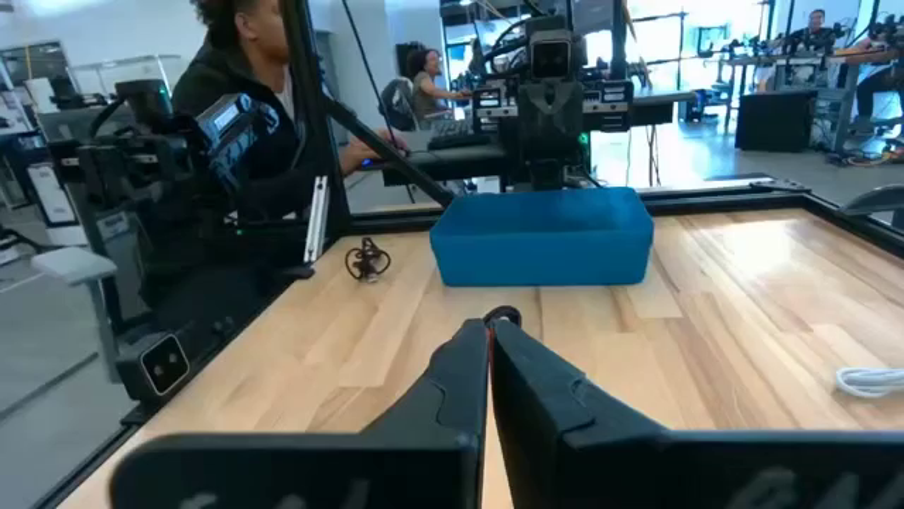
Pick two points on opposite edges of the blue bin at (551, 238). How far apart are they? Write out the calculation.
True span ≈ 23.6 cm
Edges: (431, 238), (651, 236)
Apparent span = √((651 - 431)² + (238 - 236)²) = 220 px
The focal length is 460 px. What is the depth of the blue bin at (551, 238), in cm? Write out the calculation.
Distance from the camera = focal length × true span / apparent span = 460 × 23.6 / 220 = 49.3 cm
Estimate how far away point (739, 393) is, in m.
0.34
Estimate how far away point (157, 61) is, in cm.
387.0
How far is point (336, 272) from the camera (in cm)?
65.4
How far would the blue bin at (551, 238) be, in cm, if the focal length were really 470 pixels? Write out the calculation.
Distance from the camera = focal length × true span / apparent span = 470 × 23.6 / 220 = 50.4 cm
